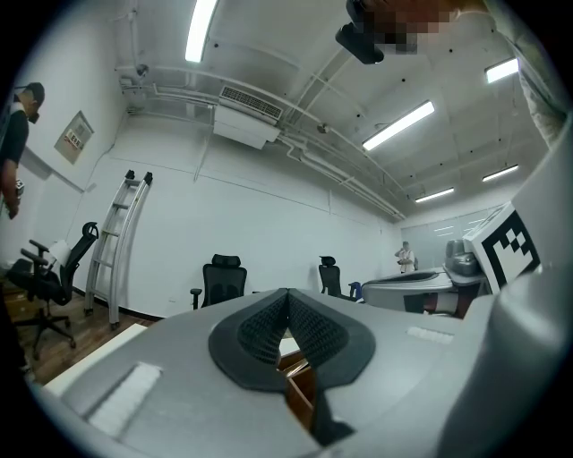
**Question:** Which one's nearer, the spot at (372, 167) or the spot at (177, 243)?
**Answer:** The spot at (177, 243)

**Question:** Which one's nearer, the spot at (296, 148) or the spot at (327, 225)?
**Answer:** The spot at (296, 148)

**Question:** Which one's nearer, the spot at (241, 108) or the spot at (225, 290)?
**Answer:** The spot at (225, 290)

